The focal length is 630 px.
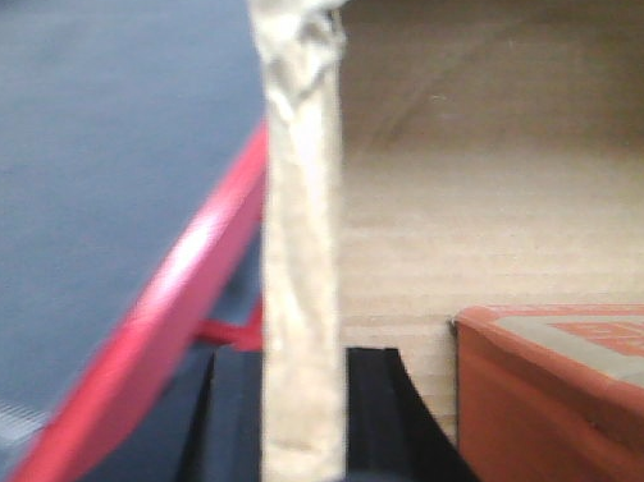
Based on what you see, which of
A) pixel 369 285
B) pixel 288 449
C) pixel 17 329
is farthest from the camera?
pixel 17 329

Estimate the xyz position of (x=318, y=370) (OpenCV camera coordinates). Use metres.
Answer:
(-0.001, 0.016, 0.081)

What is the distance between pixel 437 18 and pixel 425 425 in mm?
224

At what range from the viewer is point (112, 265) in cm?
55.9

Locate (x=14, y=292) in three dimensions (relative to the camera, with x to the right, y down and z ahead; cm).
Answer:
(-26.9, 4.5, 54.6)

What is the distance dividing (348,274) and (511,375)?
0.077 m

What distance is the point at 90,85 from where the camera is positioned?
2.792 ft

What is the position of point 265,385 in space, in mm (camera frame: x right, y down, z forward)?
(-7, 18, 81)

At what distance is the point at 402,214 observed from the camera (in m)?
0.269

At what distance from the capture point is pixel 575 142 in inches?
10.98

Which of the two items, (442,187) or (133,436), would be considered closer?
(133,436)

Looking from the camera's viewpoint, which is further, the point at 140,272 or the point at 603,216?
the point at 140,272

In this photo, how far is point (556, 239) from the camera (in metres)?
0.276

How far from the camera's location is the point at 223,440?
87 millimetres

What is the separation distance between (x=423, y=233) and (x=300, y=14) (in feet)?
0.643

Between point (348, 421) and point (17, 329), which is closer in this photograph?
point (348, 421)

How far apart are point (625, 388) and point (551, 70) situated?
161mm

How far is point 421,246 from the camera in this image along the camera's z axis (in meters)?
0.269

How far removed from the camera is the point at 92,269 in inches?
22.10

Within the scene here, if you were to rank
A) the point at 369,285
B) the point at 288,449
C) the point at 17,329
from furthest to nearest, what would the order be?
the point at 17,329 > the point at 369,285 > the point at 288,449

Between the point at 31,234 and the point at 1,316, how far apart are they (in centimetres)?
11.2

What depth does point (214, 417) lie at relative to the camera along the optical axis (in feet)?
0.297

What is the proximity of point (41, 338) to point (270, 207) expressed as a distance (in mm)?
479
